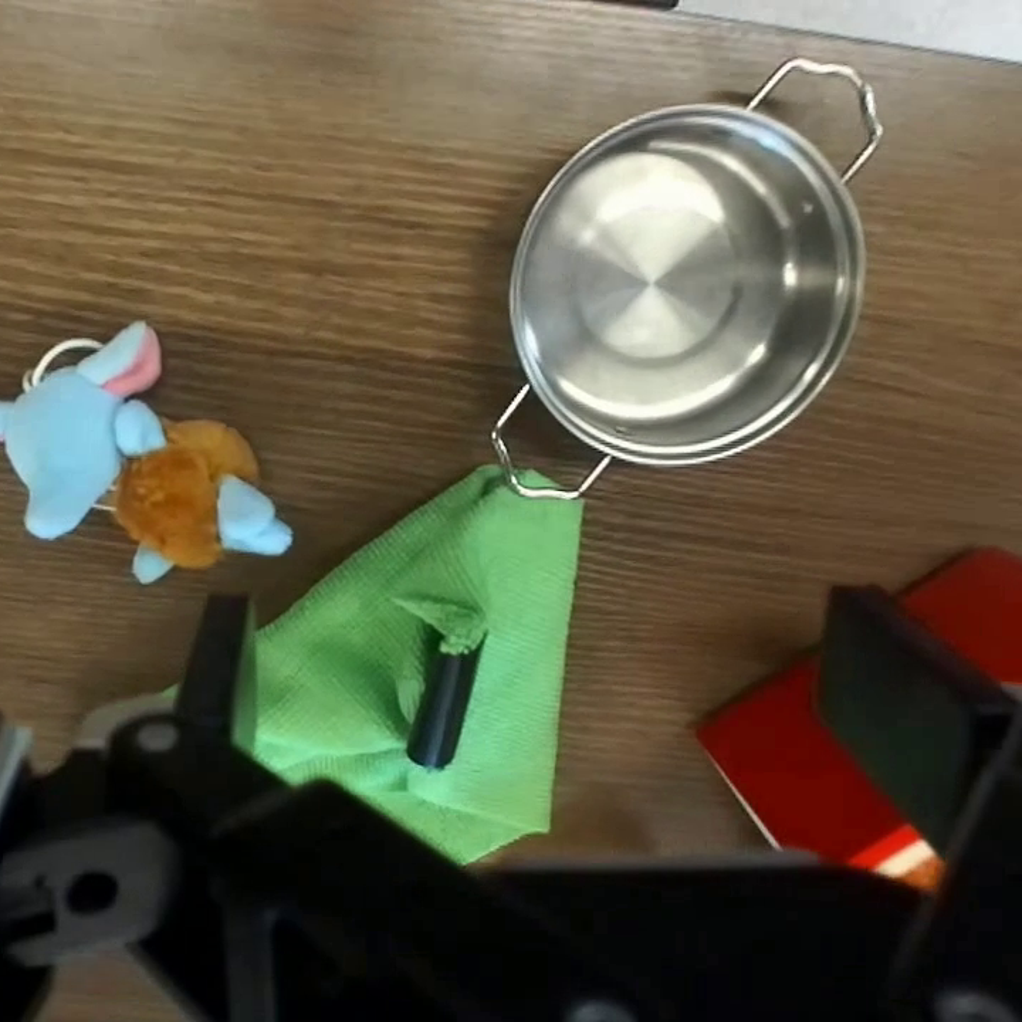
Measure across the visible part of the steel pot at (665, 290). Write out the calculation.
Physical size ≈ 10.0 cm
Edges: (648, 112), (763, 438)
Size in pixels = sqrt((763 - 648)^2 + (438 - 112)^2) = 346 px
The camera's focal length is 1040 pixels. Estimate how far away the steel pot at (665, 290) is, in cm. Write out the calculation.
Distance = focal length * physical size / size in pixels = 1040 * 10.0 / 346 = 30.1 cm
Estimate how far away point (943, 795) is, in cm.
13.0
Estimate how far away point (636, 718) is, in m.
0.363
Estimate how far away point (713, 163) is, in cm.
30.2
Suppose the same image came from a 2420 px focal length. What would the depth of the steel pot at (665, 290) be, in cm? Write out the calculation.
Distance = focal length * physical size / size in pixels = 2420 * 10.0 / 346 = 69.9 cm
